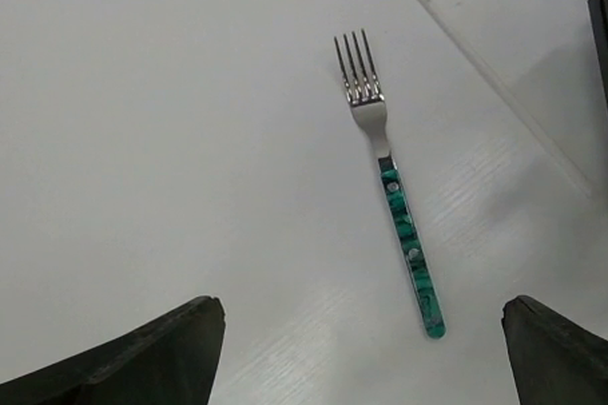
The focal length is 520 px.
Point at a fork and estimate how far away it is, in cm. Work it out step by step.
Location: (366, 99)
Endpoints: (348, 36), (432, 337)
Size in the image = sqrt((432 - 348)^2 + (337 - 36)^2) = 313 px
True size ≈ 22.1 cm
Distance = focal length * true size / size in the image = 520 * 22.1 / 313 = 36.7 cm
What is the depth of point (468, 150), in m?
0.36
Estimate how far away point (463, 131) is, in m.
0.36
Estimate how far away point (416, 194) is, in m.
0.36
